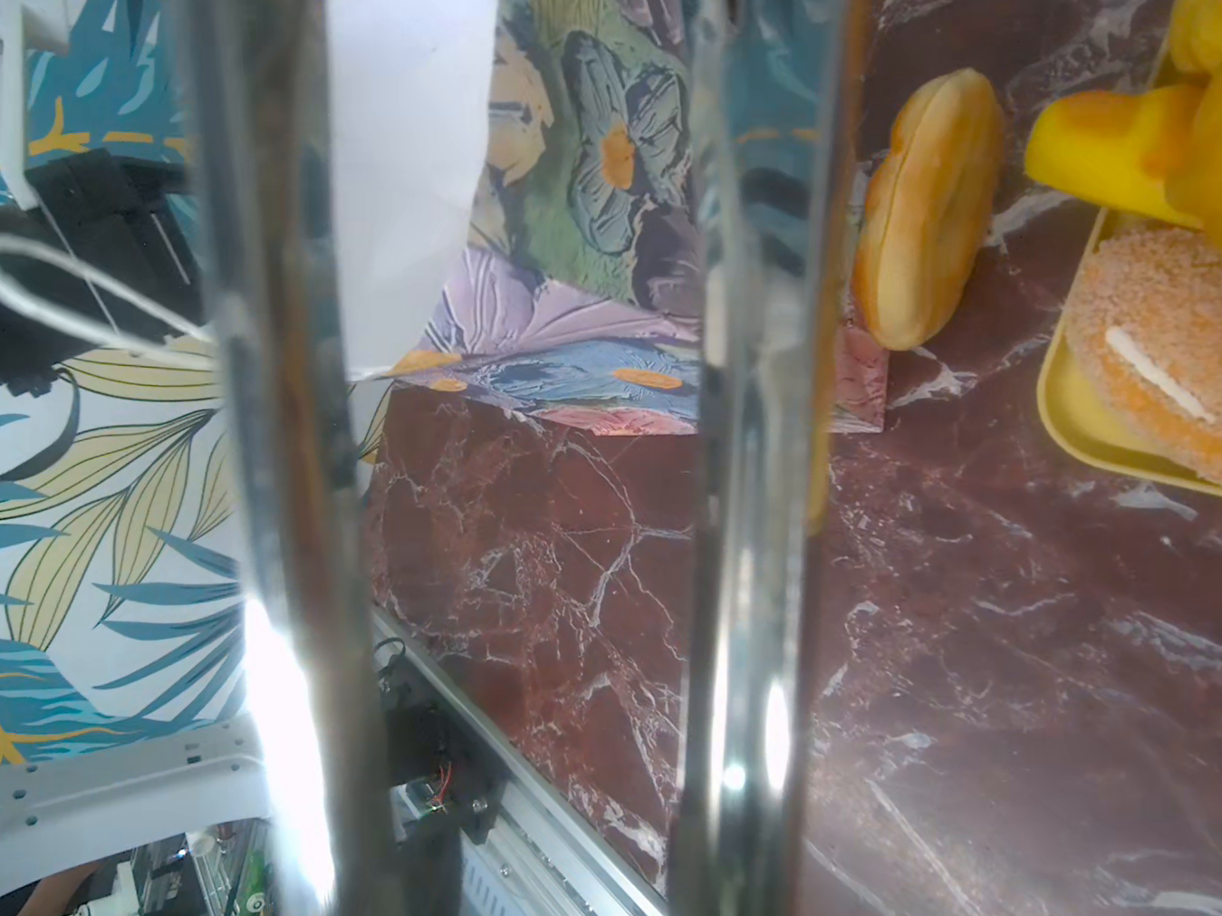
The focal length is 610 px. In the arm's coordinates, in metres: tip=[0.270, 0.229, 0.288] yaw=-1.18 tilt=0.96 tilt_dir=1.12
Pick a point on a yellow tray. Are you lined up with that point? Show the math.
Yellow tray: at (1092, 440)
Spot straight below the gripper: (964, 702)
Error right in the image: about 0.061 m
Error up in the image: about 0.107 m
Image right, in the arm's axes = (cos(yaw), sin(yaw)) = (cos(-1.18), sin(-1.18)) = (0.381, -0.925)
Image up, in the arm's axes = (-sin(yaw), cos(yaw)) = (0.925, 0.381)
Move = error right * image right + error up * image up = 0.061 * (0.381, -0.925) + 0.107 * (0.925, 0.381) = (0.122, -0.016) m
New position = tip + move = (0.270, 0.229) + (0.122, -0.016) = (0.392, 0.213) m
Length of the move = sqrt(0.122^2 + (-0.016)^2) = 0.123 m
Lined up (within 0.02 m)? 0.123 >= 0.02, so no
